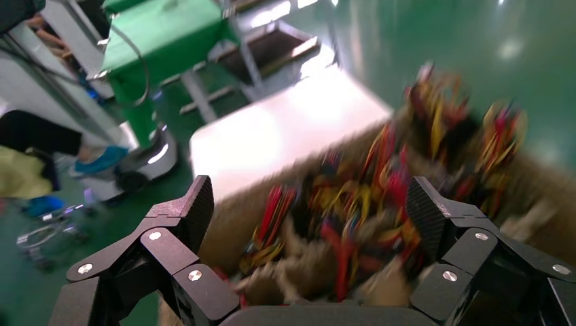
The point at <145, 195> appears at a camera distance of 201 cm.
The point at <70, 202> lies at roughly 213 cm from the camera.
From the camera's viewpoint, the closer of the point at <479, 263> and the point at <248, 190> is the point at <479, 263>.
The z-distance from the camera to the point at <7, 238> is 211 cm.
